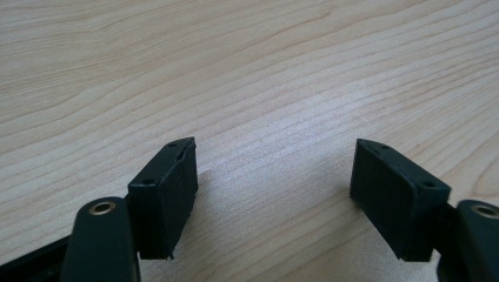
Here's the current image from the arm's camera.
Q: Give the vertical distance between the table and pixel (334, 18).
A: Approx. 0.000 m.
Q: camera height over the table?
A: Approx. 0.101 m.
